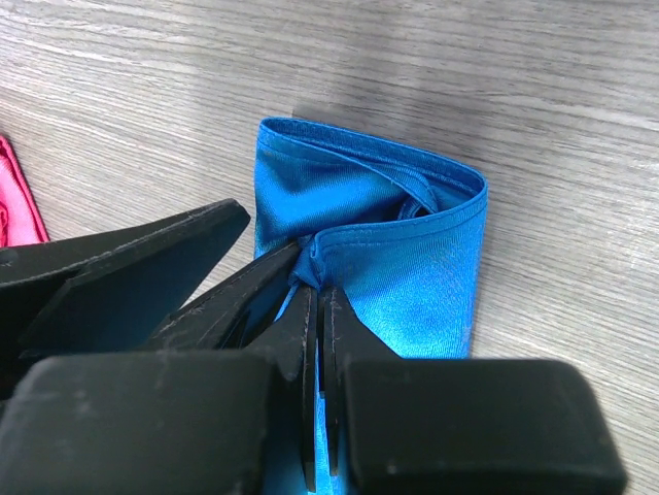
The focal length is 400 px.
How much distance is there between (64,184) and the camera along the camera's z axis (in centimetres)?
23.5

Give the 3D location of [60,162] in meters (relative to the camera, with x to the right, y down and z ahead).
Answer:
(-0.155, -0.048, 0.228)

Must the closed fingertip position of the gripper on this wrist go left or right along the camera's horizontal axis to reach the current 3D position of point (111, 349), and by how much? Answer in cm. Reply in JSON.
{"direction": "left", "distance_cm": 6.6}

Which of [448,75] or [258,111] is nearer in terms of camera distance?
[448,75]

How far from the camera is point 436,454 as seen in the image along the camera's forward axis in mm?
29

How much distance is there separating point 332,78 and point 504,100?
0.06 meters

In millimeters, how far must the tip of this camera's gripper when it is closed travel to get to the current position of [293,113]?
70

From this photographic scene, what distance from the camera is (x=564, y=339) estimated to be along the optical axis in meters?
0.14

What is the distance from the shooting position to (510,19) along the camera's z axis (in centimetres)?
11.3

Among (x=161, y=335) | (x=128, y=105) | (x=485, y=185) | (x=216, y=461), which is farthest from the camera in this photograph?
(x=128, y=105)

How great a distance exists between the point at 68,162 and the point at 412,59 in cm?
20.0

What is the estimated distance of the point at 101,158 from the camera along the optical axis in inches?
8.34

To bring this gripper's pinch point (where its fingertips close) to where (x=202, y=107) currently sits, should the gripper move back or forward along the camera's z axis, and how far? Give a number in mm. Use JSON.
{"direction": "forward", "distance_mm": 21}

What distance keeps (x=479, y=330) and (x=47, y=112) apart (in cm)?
24.2

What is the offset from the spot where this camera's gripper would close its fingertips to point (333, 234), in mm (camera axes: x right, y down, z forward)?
(3, -22, -15)

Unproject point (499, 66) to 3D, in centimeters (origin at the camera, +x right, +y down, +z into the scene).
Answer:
(5.0, -5.3, 11.9)

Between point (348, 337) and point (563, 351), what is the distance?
0.10 m

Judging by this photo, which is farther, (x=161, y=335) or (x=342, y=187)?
(x=342, y=187)

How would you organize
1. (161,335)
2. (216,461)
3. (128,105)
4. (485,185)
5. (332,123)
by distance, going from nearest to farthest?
(216,461) < (161,335) < (485,185) < (332,123) < (128,105)

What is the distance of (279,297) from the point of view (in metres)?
0.14

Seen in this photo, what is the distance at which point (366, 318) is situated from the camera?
0.480 feet

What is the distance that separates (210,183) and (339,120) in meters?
0.07

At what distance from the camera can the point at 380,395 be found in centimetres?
3.2

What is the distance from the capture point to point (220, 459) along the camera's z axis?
30 mm

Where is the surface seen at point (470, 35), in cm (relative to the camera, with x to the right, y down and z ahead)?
(4.1, -6.3, 11.9)

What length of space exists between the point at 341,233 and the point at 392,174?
0.084 feet
